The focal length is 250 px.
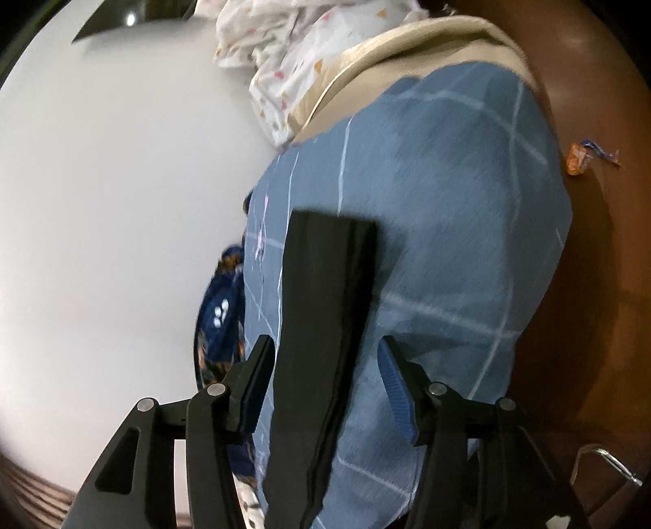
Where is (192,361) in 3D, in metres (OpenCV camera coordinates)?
(-0.442, 0.283, 0.723)

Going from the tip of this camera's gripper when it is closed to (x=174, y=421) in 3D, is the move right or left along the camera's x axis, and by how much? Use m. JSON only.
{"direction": "left", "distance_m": 0.049}

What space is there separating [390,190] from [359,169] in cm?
3.1

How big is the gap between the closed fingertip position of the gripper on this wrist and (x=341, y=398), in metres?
0.042

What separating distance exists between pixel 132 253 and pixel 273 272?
59.3 cm

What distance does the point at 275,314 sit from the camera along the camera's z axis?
0.320 metres

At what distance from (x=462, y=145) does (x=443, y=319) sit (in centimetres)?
8.7

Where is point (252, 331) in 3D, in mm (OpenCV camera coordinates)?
(-155, 119, 514)

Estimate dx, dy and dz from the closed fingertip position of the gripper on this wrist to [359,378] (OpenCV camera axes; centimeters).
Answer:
(1.9, 2.3, 0.7)

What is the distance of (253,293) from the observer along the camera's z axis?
0.498 metres

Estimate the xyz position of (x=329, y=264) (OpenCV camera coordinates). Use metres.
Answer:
(0.003, -0.007, 0.151)

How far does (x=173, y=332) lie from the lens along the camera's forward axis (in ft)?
2.254

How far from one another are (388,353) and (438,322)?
0.029 m

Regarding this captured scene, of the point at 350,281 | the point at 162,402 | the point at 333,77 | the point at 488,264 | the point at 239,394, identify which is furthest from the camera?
the point at 162,402

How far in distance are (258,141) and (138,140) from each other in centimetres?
41.2

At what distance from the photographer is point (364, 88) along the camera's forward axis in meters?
0.249

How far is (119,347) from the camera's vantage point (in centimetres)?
61.2

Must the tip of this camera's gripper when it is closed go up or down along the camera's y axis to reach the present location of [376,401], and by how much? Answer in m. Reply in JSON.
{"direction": "down", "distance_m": 0.033}

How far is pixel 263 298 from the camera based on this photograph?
397 millimetres

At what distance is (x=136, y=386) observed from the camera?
25.48 inches

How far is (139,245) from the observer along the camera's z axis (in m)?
0.609

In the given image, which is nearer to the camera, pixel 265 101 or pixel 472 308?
pixel 472 308

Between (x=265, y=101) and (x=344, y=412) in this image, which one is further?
(x=265, y=101)

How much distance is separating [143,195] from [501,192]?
83.4cm

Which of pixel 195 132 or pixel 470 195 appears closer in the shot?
pixel 470 195

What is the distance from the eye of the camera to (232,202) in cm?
70.7

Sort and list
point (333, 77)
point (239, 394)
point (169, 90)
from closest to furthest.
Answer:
point (239, 394), point (333, 77), point (169, 90)
